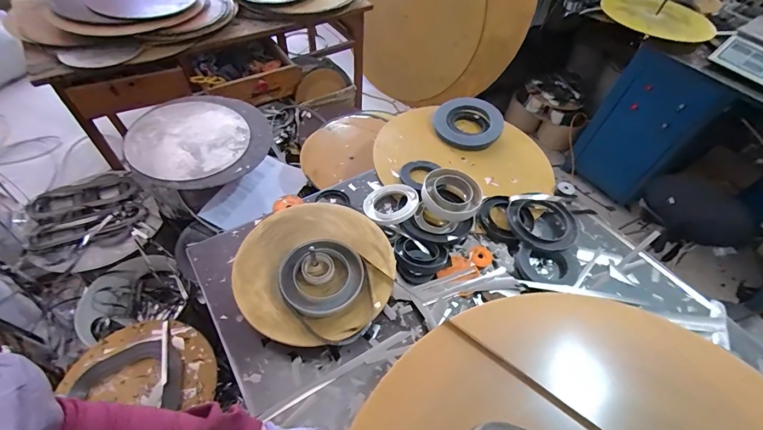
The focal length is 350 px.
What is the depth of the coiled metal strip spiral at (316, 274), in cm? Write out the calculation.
Edges: (278, 278), (366, 278)
Physical size ~ 15.6 cm
Size in the image = 366 - 278 = 88 px
Depth = focal length * physical size / size in the image = 350 * 15.6 / 88 = 62.0 cm
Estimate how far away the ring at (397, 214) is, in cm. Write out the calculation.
Edges: (363, 204), (419, 204)
Physical size ~ 12.6 cm
Size in the image = 419 - 363 = 56 px
Depth = focal length * physical size / size in the image = 350 * 12.6 / 56 = 78.8 cm
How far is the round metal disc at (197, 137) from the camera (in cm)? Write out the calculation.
Edges: (123, 142), (273, 142)
Physical size ~ 40.9 cm
Size in the image = 273 - 123 = 150 px
Depth = focal length * physical size / size in the image = 350 * 40.9 / 150 = 95.4 cm
